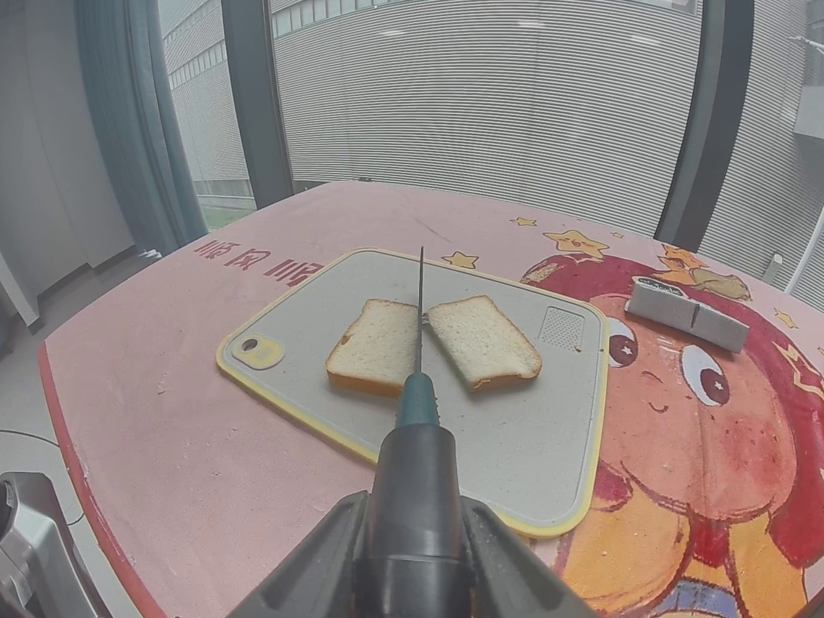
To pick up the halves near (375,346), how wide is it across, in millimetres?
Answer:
That'd be about 49 millimetres.
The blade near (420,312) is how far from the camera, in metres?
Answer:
Close to 0.211 metres.
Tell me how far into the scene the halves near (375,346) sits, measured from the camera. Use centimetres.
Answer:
That's 19.2 centimetres.
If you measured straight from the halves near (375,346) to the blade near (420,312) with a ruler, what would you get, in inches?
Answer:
Close to 1.6 inches.
